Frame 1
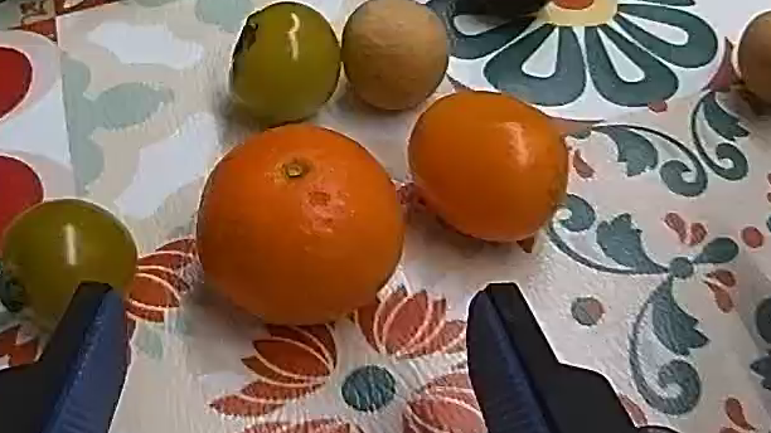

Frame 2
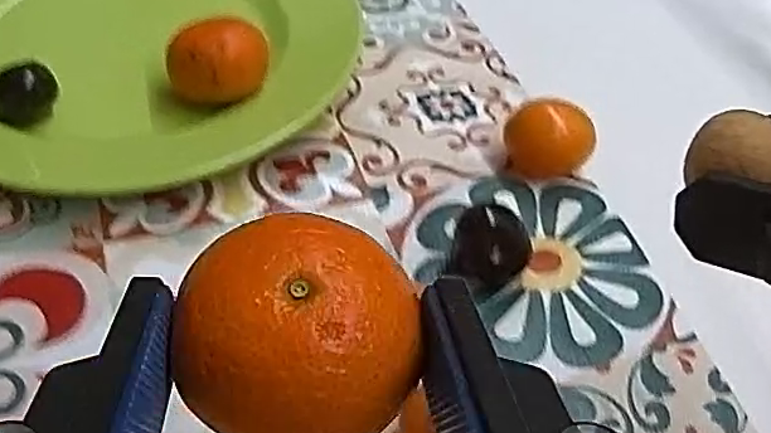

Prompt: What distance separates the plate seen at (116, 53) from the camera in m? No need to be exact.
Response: 0.34 m

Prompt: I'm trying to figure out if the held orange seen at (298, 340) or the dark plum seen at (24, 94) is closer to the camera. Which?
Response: The held orange

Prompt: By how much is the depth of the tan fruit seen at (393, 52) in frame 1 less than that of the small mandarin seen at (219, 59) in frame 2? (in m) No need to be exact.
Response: 0.11 m

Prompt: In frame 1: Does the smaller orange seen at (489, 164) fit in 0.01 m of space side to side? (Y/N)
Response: N

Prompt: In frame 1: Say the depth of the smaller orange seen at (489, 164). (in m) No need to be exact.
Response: 0.15 m

